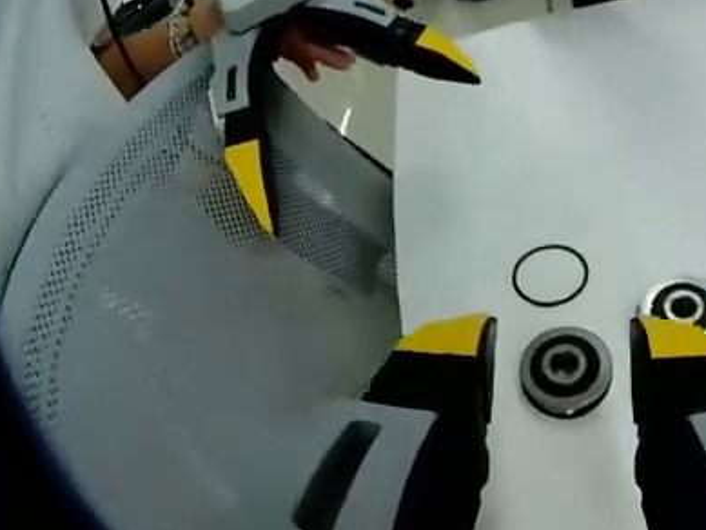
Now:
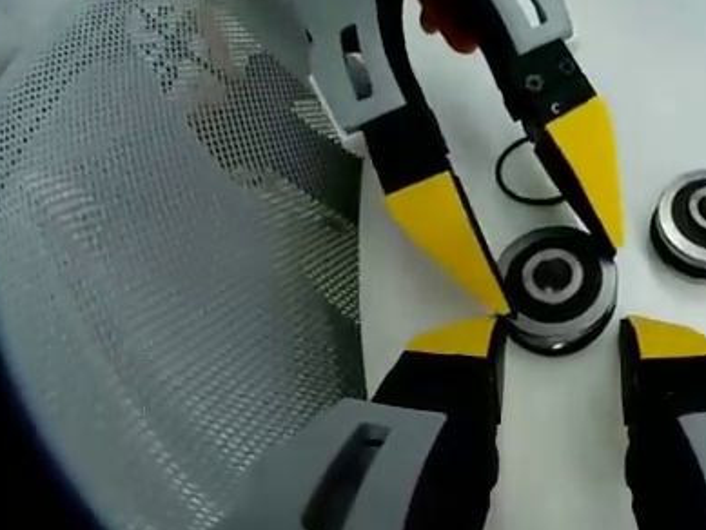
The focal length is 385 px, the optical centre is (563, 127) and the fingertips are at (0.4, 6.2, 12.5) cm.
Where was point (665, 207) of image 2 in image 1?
[645, 306]
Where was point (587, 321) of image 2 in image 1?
[591, 396]
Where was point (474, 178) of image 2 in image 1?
[494, 284]
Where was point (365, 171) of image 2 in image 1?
[388, 253]
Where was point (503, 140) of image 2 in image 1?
[517, 250]
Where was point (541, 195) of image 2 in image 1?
[553, 298]
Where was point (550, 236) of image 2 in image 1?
[562, 335]
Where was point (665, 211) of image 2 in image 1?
[645, 309]
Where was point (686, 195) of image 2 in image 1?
[662, 297]
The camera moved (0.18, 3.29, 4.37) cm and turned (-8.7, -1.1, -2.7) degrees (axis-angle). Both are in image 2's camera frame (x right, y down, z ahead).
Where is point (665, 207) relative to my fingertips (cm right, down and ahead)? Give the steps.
Same point in image 1: (645, 306)
Lens distortion: too large to triangulate
Estimated depth ≈ 13.6 cm
Right of the camera = (x - centre x) × depth / focal length = (665 - 563) × 13.6 / 385 = 3.6 cm
Down from the camera = (y - centre y) × depth / focal length = (207 - 127) × 13.6 / 385 = 2.8 cm
From the fingertips = (right, down, depth) - fingertips = (3.6, 2.8, 13.6) - (0.4, 6.2, 12.5) = (3.2, -3.4, 1.1) cm
Between the fingers? no
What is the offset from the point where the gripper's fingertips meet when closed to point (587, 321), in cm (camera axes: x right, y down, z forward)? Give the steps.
Same point in image 1: (591, 396)
Lens distortion: too large to triangulate
Estimated depth ≈ 10.9 cm
Right of the camera ≈ 0.7 cm
Down from the camera ≈ 6.0 cm
From the fingertips = (right, down, depth) - fingertips = (0.7, 6.0, 10.9) - (0.4, 6.2, 12.5) = (0.3, -0.2, -1.6) cm
Between the fingers? yes
